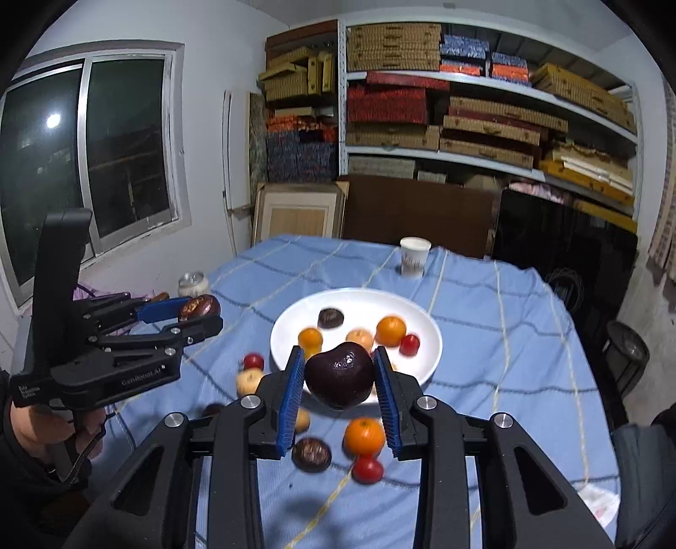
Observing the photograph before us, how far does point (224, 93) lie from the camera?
1161mm

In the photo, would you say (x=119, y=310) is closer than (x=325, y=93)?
Yes

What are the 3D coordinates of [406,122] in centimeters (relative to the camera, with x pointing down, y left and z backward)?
(-83.4, -33.4, -108.8)

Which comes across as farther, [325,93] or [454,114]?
[325,93]

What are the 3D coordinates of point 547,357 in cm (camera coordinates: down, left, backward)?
(12.2, -36.7, -34.0)

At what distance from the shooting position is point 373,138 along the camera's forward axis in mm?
1268

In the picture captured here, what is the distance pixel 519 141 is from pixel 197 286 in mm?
1513

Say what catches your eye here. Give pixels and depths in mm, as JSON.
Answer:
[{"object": "tomato", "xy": [366, 469], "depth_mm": 213}, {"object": "plate", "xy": [427, 363], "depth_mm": 339}, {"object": "smooth dark purple fruit", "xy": [340, 374], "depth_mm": 110}]

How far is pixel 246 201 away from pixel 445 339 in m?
1.64

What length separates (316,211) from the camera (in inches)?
59.23

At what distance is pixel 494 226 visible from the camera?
1183mm

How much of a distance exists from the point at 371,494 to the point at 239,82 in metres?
1.98

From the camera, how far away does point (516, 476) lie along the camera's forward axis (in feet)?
0.13

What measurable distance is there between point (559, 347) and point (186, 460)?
546mm

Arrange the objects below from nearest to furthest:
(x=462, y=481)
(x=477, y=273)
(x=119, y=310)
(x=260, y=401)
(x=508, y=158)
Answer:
(x=462, y=481)
(x=260, y=401)
(x=119, y=310)
(x=477, y=273)
(x=508, y=158)

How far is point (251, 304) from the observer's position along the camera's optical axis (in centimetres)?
50.4

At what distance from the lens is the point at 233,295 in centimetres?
53.7

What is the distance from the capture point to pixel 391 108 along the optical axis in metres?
1.08
